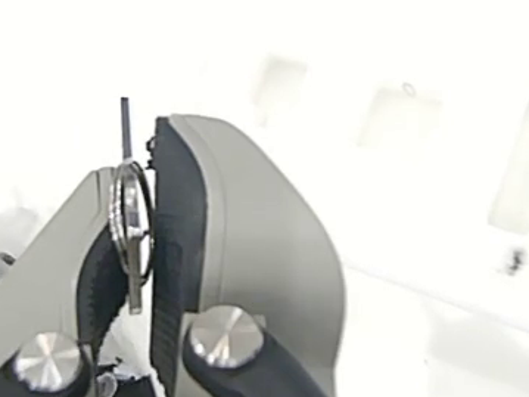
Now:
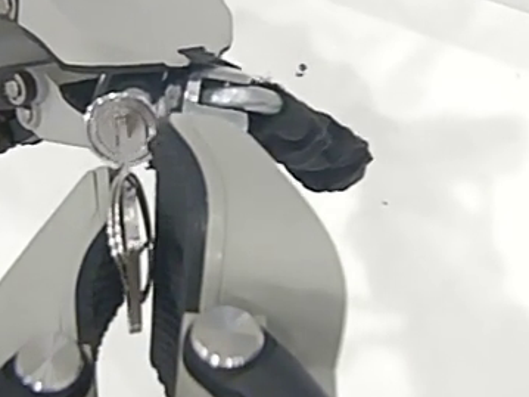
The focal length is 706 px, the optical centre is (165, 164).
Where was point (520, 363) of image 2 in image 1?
out of view
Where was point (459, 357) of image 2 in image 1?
out of view
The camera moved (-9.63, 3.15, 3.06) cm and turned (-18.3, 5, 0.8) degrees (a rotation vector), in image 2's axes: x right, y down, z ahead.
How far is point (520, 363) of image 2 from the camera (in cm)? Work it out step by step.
In image 1: out of view, so can't triangulate
Depth by eye ≈ 42.9 cm
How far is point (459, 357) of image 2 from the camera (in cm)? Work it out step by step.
In image 1: out of view, so can't triangulate
Depth by eye ≈ 44.3 cm
